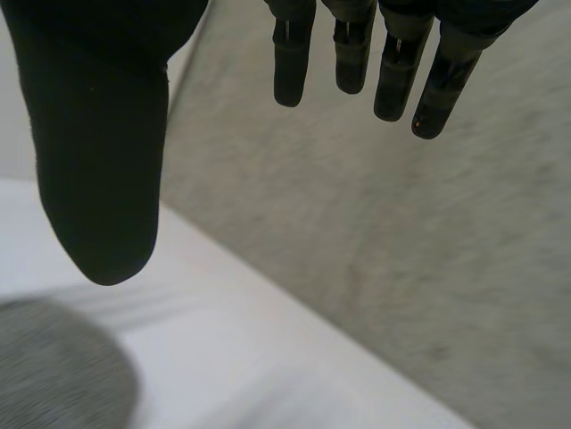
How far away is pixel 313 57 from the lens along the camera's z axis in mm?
705

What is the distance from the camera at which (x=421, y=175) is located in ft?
1.968

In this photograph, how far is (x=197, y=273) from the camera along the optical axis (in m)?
0.587

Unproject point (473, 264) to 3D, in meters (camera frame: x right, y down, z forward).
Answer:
(0.305, 0.085, 0.559)

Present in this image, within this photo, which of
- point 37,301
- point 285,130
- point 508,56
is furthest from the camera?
point 285,130

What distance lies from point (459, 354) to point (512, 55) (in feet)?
1.562

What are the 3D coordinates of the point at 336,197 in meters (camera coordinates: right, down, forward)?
(0.105, -0.026, 0.677)

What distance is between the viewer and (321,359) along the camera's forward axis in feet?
1.649

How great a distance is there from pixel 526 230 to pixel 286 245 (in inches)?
16.38

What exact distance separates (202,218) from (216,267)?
23.3cm

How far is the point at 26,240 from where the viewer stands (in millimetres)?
461

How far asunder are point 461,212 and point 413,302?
0.172m

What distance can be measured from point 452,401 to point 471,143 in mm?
409

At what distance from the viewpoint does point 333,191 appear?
68.2 centimetres

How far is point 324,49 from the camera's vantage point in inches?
27.34

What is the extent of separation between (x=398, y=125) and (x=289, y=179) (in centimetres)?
23.6

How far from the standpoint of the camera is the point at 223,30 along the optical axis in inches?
32.64

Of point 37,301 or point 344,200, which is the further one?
point 344,200

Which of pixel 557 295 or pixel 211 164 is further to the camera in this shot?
pixel 211 164

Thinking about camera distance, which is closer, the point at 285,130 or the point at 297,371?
the point at 297,371

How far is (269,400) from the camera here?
39.5 centimetres

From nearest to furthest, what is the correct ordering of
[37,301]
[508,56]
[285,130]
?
[37,301] < [508,56] < [285,130]

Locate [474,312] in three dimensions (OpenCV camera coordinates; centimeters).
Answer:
(30.6, 16.1, 55.7)
